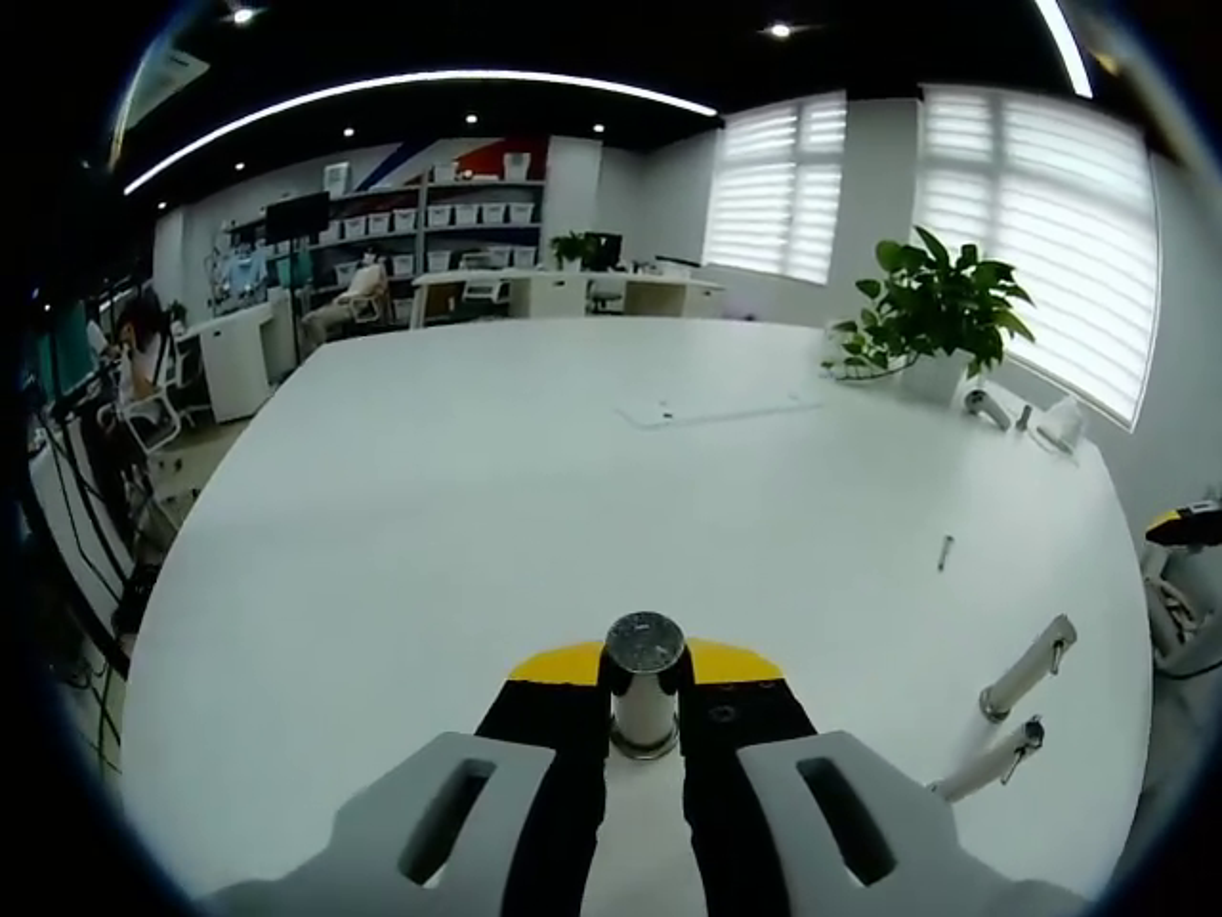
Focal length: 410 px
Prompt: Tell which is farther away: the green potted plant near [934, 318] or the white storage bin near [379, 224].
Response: Of the green potted plant near [934, 318] and the white storage bin near [379, 224], the one with the larger depth is the white storage bin.

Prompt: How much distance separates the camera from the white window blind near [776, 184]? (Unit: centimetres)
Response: The camera is separated from the white window blind near [776, 184] by 279.5 cm.

